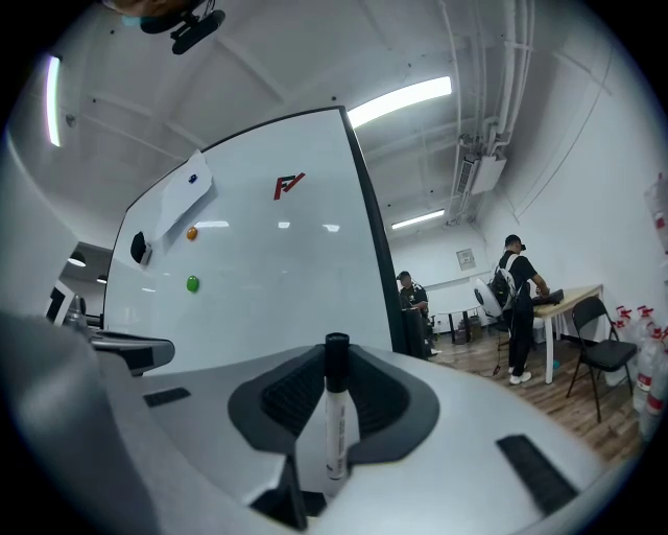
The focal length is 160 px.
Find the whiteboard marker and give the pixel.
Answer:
(336,418)

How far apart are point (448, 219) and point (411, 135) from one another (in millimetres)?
3130

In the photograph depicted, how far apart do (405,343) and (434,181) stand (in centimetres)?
407.8

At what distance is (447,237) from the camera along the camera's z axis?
4263mm

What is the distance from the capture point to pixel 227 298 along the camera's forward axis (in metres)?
0.226

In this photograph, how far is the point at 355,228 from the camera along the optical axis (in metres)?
0.237

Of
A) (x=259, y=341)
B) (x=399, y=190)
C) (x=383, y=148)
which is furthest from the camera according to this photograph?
(x=399, y=190)

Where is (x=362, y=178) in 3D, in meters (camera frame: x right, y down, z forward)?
(0.047, -0.161, 0.264)

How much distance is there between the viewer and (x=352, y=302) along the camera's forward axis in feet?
0.677

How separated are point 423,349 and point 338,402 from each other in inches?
4.85

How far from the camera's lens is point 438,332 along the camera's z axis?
369.4cm

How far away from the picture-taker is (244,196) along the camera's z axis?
28.5cm

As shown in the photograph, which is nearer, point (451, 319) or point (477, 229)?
point (451, 319)

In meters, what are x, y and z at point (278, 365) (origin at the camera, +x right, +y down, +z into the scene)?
(-0.032, 0.053, 0.074)

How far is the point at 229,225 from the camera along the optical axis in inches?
10.56

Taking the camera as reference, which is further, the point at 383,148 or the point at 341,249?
the point at 383,148

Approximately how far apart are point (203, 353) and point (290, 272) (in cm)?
21.8

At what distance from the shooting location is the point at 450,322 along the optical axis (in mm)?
3494
